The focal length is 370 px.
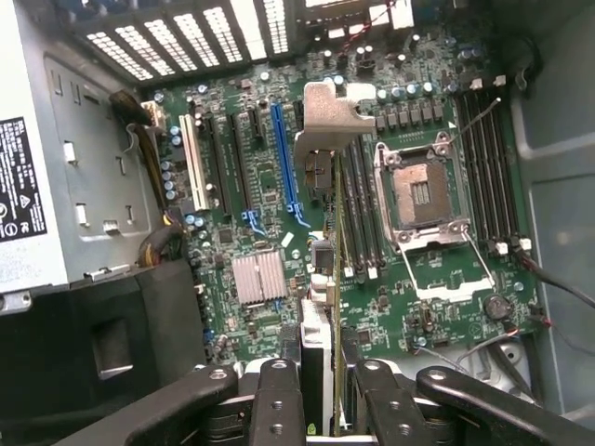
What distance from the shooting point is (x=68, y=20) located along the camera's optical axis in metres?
0.229

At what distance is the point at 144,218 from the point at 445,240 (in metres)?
0.260

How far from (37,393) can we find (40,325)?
38 millimetres

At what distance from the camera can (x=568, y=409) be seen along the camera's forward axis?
322mm

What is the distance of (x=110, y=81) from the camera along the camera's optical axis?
287mm

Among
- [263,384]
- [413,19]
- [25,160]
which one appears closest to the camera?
[263,384]

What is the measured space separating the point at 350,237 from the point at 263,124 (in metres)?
0.130

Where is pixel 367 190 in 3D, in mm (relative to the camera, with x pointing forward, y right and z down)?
(331, 64, -33)

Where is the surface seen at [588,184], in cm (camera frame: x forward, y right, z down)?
(25.5, 20.6, -3.1)

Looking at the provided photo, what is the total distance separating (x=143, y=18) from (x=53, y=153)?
0.106m

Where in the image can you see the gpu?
(316, 334)

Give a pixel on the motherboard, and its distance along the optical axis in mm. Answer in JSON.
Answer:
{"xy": [437, 280], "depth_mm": 334}

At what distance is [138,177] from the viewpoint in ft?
1.018

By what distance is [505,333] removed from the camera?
33.0 cm

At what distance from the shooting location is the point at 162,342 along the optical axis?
0.241 metres

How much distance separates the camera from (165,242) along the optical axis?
0.276 metres

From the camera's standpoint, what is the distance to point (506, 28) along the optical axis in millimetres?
313

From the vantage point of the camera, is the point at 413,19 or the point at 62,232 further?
the point at 413,19

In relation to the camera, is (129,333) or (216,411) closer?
(216,411)
